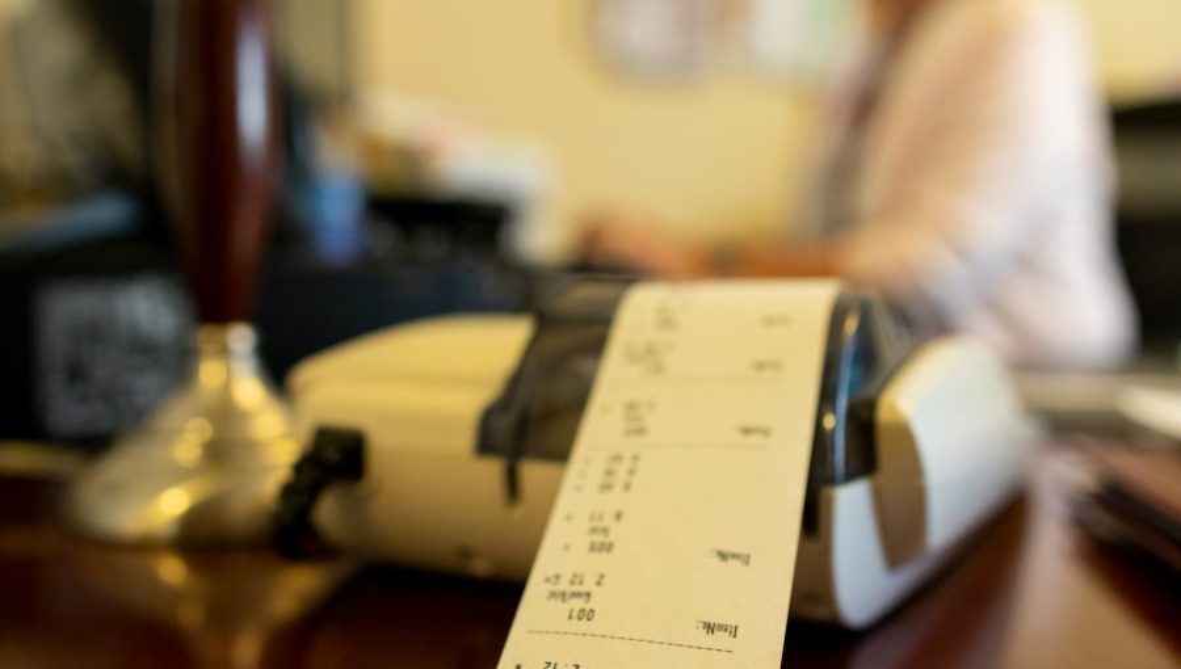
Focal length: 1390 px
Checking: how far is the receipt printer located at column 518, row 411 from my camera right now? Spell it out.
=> Thirty-five centimetres.
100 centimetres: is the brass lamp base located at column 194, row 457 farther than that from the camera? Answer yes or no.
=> No.
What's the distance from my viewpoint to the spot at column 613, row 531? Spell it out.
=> Thirty-one centimetres.
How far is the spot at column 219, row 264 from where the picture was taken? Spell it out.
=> Forty-two centimetres.
